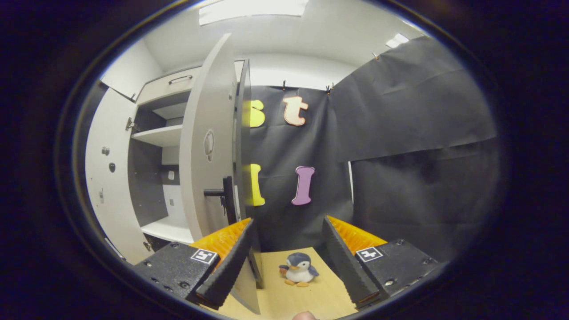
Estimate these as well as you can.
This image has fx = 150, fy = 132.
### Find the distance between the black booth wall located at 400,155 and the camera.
0.513 m, roughly.

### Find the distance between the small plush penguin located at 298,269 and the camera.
0.443 m, roughly.

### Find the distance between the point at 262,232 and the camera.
0.845 m, roughly.

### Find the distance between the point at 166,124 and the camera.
0.558 m, roughly.

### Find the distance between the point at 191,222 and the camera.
0.119 m, roughly.

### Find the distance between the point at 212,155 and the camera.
0.202 m, roughly.

